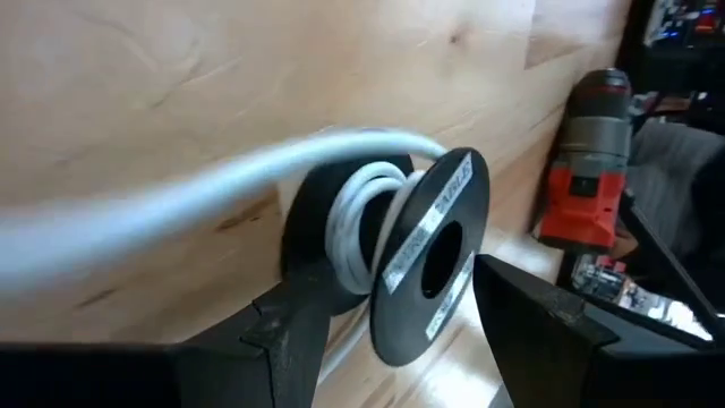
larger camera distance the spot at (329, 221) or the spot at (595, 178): the spot at (595, 178)
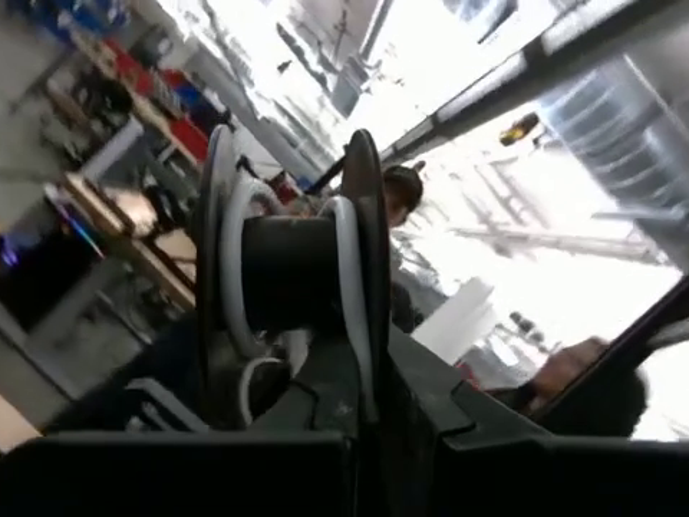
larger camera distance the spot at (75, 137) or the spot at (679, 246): the spot at (75, 137)
